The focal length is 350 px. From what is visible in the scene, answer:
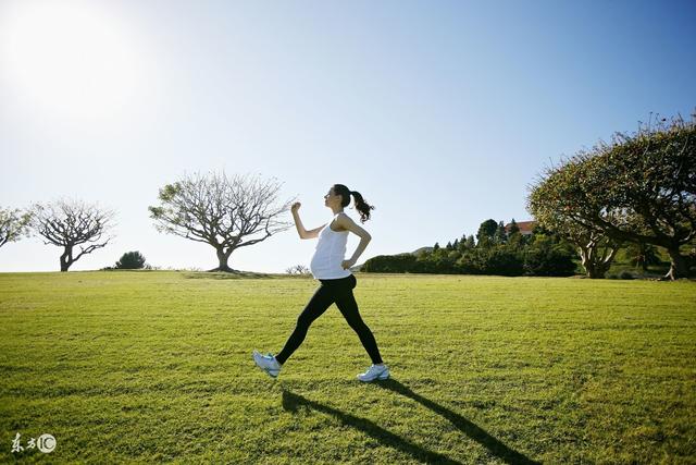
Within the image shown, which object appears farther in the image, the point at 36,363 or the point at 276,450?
the point at 36,363

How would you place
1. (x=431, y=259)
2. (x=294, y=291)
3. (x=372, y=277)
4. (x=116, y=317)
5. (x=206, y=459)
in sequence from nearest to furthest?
1. (x=206, y=459)
2. (x=116, y=317)
3. (x=294, y=291)
4. (x=372, y=277)
5. (x=431, y=259)

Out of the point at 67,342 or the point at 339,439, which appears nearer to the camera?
the point at 339,439

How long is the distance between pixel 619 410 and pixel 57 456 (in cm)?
576

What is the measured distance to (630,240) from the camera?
971 inches

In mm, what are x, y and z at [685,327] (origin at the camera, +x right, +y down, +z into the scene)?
(7615, 2134, 7922)

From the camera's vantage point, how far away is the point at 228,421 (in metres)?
3.68

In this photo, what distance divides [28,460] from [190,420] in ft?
4.26

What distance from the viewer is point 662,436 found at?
138 inches

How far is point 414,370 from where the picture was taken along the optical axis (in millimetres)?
5199

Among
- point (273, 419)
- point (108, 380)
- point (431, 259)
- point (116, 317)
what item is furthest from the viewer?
point (431, 259)

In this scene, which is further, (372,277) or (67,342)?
(372,277)

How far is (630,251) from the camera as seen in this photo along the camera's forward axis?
120ft

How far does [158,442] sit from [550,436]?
3.85 meters

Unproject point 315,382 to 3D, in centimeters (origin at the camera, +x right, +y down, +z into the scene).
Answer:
(-43, 202, 473)

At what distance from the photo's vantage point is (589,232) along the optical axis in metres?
28.3

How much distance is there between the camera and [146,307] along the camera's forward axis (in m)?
10.3

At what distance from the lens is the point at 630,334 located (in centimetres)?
719

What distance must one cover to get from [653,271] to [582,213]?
16.5 meters

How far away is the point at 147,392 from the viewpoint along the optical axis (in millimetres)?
4355

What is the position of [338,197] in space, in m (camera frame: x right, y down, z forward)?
(-0.14, -0.52, 5.25)

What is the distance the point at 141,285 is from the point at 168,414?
1605cm

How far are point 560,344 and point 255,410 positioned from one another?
5612 millimetres
